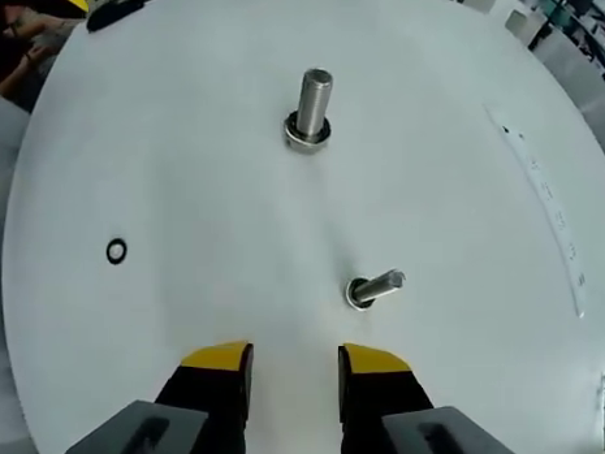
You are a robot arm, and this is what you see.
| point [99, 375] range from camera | 12.7 cm |
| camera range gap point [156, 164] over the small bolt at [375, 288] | 5.3 cm |
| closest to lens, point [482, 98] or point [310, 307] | point [310, 307] |
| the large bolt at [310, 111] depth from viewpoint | 17.1 cm |
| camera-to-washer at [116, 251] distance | 16.0 cm |
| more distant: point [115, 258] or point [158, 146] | point [158, 146] |
